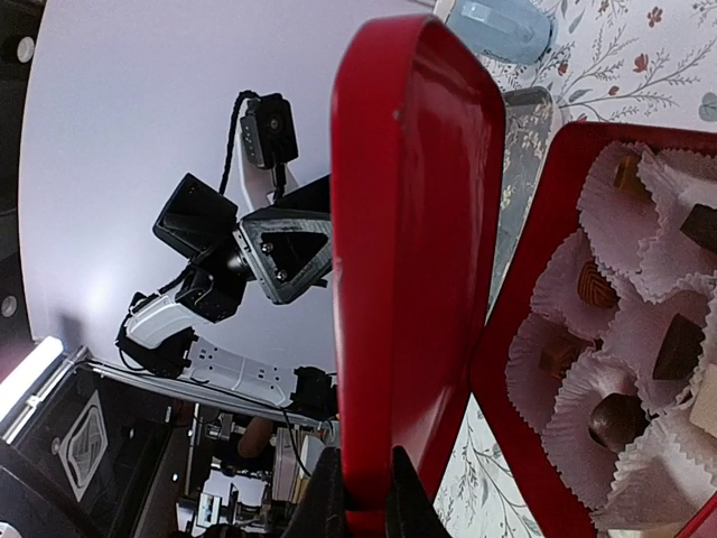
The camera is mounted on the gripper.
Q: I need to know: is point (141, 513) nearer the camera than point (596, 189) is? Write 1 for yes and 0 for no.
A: 0
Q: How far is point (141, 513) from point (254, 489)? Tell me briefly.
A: Straight line: 2.25 metres.
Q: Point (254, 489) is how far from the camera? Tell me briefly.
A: Somewhere near 3.27 metres.
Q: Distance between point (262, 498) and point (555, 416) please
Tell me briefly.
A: Somewhere around 3.92 metres.
